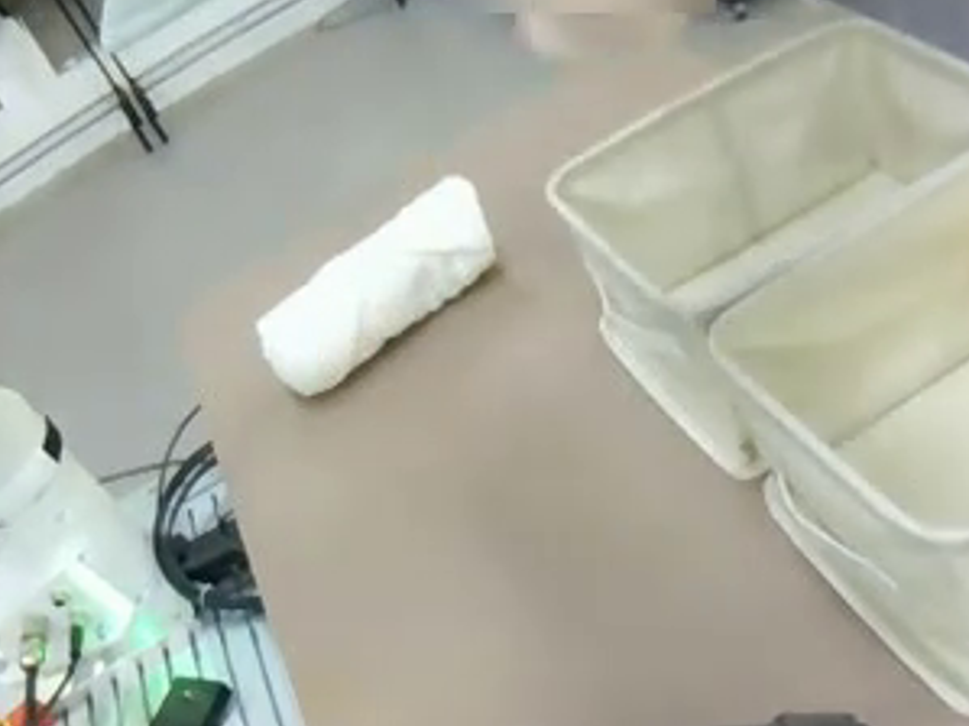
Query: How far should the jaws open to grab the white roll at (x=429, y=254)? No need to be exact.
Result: 3 inches
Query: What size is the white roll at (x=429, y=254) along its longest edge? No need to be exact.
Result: 8 inches
